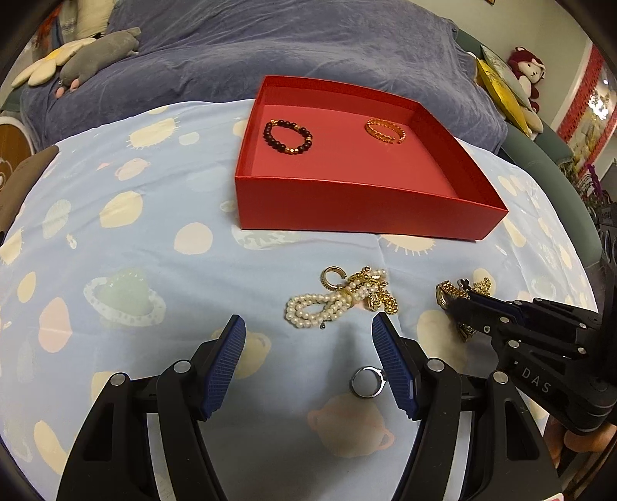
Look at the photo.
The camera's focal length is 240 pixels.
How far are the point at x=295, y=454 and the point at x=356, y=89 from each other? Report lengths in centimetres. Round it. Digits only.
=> 40
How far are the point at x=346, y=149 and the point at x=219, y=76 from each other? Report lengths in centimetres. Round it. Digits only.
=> 60
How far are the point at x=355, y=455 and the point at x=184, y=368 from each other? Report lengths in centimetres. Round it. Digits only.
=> 10
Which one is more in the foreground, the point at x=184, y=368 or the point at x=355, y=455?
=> point at x=184, y=368
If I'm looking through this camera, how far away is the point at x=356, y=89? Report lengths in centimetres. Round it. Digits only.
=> 28
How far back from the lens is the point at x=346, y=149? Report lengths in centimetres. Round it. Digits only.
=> 25
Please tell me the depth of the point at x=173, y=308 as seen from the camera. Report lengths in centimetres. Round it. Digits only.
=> 13
